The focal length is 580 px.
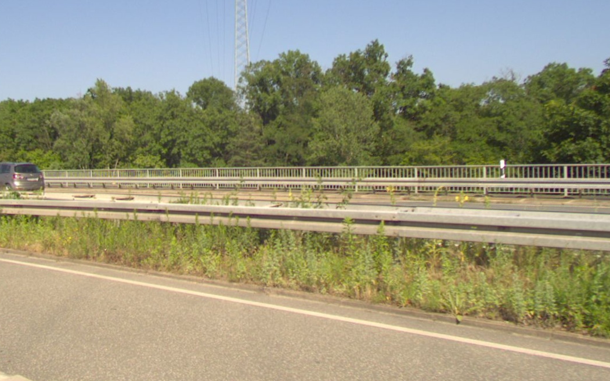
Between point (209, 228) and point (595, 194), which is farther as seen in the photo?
point (595, 194)

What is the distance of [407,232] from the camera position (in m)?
7.37

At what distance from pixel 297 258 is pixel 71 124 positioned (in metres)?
63.0

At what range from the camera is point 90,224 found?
10.1 metres

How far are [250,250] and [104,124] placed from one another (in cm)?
6161

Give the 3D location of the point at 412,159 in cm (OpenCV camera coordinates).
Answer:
(1208, -350, 7031)

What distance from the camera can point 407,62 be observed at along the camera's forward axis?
80372mm

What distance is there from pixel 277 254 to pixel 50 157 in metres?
66.2

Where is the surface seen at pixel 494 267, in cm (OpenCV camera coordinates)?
(228, 91, 775)

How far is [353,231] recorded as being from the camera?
7693mm

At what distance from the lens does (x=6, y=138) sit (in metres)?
71.8

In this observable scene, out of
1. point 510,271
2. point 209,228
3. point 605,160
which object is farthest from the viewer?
point 605,160

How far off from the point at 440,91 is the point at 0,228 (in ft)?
252

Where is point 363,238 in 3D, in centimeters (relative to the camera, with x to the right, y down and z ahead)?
(67, 56, 731)

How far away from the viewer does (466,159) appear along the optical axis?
8261cm

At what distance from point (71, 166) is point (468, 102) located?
48.6m

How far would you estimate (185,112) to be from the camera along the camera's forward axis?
6883 cm

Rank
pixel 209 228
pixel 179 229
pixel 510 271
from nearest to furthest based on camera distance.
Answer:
1. pixel 510 271
2. pixel 209 228
3. pixel 179 229

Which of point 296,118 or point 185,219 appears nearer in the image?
point 185,219

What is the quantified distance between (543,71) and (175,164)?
4735 cm

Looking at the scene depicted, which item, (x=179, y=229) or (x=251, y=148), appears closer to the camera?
(x=179, y=229)

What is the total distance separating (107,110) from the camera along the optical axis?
2541 inches

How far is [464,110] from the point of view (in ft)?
251
